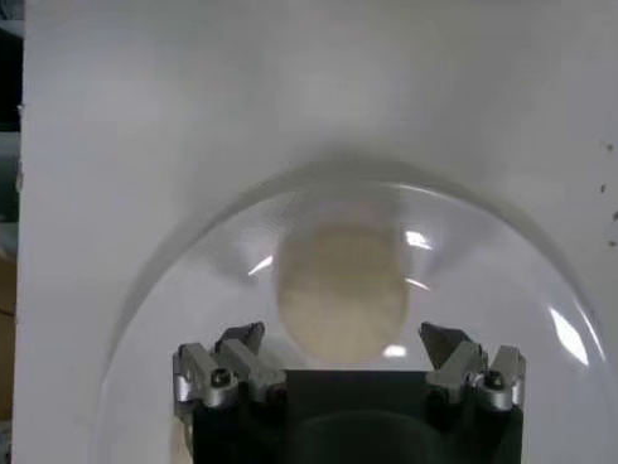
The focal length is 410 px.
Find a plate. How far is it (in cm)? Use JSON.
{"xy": [488, 289], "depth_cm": 25.8}
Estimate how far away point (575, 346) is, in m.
0.26
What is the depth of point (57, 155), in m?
0.25
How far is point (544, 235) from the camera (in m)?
0.26
